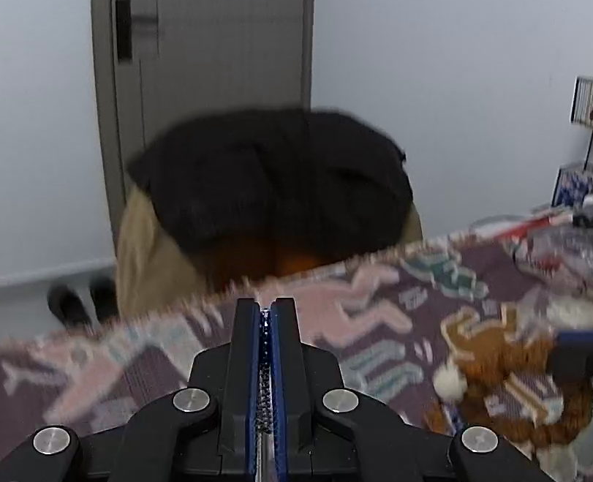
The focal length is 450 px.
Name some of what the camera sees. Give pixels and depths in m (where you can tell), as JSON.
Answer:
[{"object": "brown bead bracelet", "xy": [499, 366]}, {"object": "black jacket", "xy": [273, 183], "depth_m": 0.728}, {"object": "thin silver chain", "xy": [267, 410]}]

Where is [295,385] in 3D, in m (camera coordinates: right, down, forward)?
(0.000, 0.030, 0.092)

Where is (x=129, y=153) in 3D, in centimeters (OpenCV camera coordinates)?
(-62.7, -32.2, 159.4)

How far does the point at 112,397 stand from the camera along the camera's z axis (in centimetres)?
41.1

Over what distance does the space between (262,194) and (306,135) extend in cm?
14.7

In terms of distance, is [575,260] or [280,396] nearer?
[280,396]

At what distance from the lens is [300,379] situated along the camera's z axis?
94 mm

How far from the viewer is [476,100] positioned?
1.143m

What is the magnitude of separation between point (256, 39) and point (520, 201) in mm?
1160

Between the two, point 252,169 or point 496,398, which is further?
point 252,169

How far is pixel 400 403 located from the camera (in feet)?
1.411

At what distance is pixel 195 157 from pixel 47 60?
1.029 metres

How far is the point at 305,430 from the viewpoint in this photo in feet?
0.265

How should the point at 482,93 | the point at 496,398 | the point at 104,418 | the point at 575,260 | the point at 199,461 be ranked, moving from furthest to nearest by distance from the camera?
the point at 482,93
the point at 575,260
the point at 496,398
the point at 104,418
the point at 199,461

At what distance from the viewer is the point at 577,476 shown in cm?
32.9

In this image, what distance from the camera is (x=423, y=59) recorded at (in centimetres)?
126.9

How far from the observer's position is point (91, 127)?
1.479 m

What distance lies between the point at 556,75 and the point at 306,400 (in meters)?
1.110
